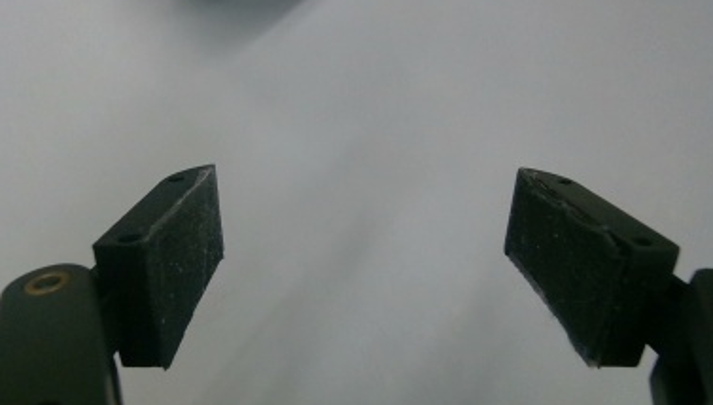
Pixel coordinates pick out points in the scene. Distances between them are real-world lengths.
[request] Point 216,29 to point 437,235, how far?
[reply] About 0.162 m.
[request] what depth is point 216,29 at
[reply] 0.222 m from the camera.
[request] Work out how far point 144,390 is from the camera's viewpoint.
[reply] Somewhere near 0.157 m.
